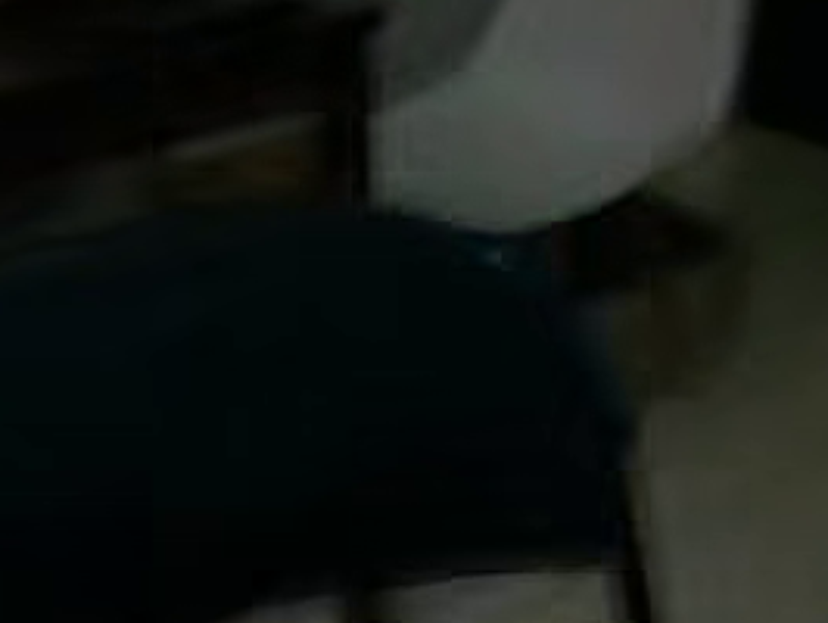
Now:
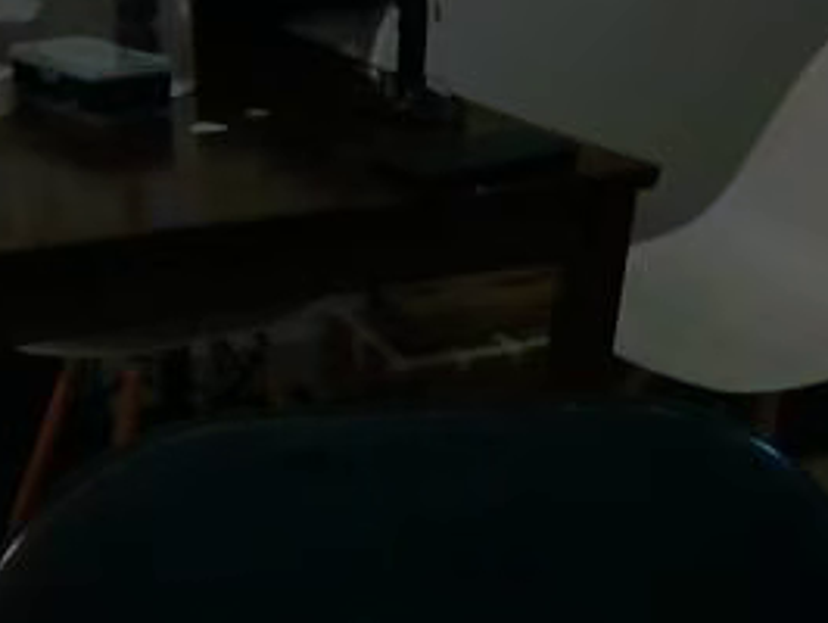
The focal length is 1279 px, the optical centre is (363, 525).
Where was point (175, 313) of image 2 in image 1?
out of view
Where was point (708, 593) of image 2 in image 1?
[437, 377]
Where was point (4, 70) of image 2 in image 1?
out of view
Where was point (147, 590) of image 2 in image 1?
out of view
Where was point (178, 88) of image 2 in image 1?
out of view
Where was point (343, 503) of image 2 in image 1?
[71, 336]
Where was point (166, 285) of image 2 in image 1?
out of view
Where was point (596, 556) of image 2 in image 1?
[325, 355]
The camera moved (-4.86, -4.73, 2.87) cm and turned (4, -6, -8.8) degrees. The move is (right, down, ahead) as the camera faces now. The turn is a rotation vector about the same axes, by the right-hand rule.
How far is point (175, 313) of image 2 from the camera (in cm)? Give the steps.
In image 1: out of view, so can't triangulate
Depth ≈ 87.9 cm
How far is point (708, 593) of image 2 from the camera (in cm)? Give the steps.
In image 1: (437, 377)
Lens distortion: small
With the camera's turn undone = (437, 377) rotated by (-4, 6, 8.8) degrees = (587, 489)
Parallax in x = 587 - 708 = -121 px
Pixels from centre = 587 - 363 = 224 px
Depth = (focal length × move right - pixels from centre × move ahead) / parallax = (1279 × (-4.86) - 224 × 2.87) / (-121) = (-6215.94 - 642.88) / (-121) = -6858.82 / (-121) = 56.7 cm
